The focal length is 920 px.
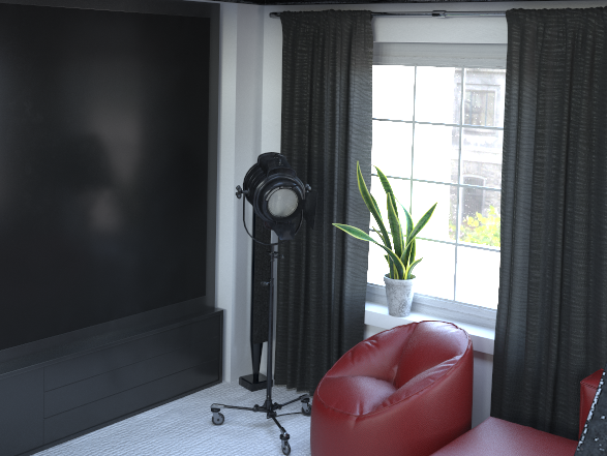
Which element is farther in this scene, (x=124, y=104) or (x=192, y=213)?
(x=192, y=213)

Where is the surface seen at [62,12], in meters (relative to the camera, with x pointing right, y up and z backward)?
(-1.27, 1.13, -4.77)

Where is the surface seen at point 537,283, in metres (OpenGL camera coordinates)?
(1.20, -0.28, -4.75)

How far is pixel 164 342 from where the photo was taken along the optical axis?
5618 mm

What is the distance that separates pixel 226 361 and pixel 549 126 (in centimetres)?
265

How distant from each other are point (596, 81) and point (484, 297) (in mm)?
1443

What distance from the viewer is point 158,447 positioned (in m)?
5.09

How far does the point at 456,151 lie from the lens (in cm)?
523

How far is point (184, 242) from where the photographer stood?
18.8ft

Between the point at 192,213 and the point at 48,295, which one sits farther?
the point at 192,213

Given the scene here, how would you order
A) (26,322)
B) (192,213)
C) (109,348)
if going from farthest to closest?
(192,213) → (109,348) → (26,322)

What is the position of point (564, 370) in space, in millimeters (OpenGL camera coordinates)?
(1336, -726, -4772)

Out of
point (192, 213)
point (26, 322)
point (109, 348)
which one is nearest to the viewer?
point (26, 322)

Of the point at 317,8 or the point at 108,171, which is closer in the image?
the point at 108,171

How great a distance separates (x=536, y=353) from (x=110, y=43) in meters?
2.83

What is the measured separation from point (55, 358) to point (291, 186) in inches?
61.3

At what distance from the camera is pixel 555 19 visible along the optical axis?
4494 mm

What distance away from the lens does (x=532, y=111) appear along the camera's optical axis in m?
4.65

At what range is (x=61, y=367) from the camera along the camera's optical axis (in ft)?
16.5

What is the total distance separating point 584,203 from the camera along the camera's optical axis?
4.53m

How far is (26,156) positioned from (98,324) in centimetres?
109

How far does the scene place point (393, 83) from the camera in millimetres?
5440

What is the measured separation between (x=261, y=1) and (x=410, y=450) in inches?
113
